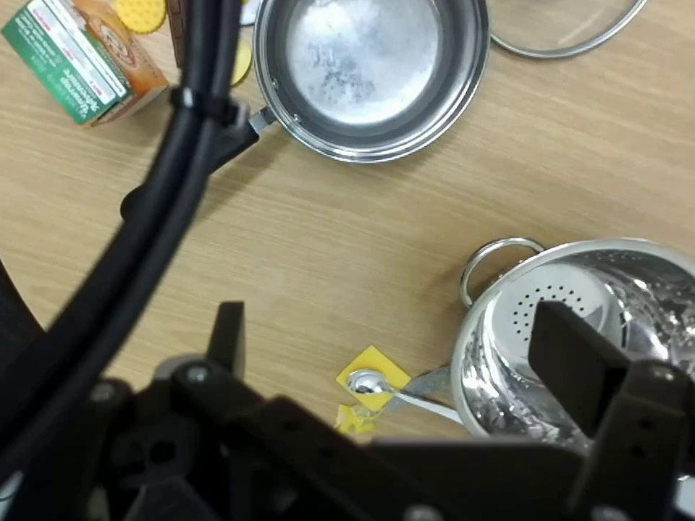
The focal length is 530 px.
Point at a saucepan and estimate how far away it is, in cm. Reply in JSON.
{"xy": [366, 61], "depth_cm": 49.1}
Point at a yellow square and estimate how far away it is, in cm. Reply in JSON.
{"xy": [373, 357], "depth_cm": 60.0}
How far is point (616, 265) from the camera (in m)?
0.493
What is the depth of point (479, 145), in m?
0.516
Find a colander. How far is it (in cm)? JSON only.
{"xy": [659, 289], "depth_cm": 48.6}
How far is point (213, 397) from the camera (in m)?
0.106
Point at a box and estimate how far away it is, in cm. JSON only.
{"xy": [84, 61], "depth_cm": 39.8}
